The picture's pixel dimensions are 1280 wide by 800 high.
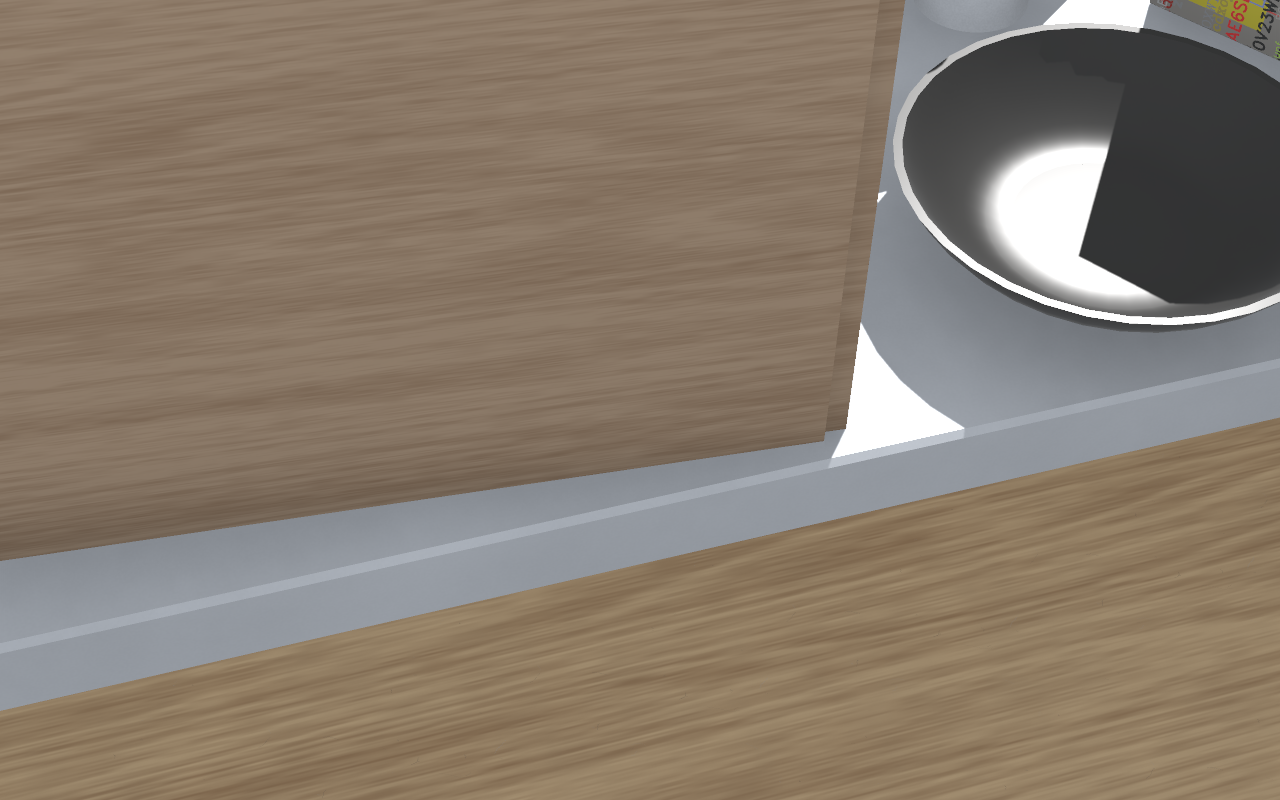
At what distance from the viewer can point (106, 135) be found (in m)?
0.456

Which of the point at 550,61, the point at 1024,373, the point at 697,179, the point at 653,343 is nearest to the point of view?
the point at 550,61

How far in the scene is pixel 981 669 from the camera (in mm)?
1397

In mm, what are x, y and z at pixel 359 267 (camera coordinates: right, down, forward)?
(-72, -34, 503)

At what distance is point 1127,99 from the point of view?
0.681m

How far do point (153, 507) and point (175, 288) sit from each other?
0.279 ft

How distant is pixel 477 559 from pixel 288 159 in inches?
5.80

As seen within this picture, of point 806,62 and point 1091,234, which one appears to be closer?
point 806,62

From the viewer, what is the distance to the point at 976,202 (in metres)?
0.656

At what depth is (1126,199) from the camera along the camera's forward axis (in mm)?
661

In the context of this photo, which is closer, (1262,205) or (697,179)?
(697,179)

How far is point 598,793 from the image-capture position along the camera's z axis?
1325mm

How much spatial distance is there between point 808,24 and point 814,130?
34 millimetres

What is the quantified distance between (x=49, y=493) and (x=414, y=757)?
2.725 ft

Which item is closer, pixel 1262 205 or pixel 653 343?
pixel 653 343

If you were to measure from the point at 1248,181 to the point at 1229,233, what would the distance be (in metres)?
0.022

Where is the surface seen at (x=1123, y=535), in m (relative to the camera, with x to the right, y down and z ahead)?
(0.363, 0.102, 1.481)

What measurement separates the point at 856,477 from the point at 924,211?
0.088 metres

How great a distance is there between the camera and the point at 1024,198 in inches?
26.00

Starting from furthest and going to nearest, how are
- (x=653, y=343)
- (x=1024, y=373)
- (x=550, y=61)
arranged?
(x=1024, y=373) > (x=653, y=343) > (x=550, y=61)

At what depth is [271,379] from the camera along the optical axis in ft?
1.725

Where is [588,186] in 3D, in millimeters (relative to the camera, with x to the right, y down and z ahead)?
(-13, -54, 498)

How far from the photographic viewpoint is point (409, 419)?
54.8 centimetres
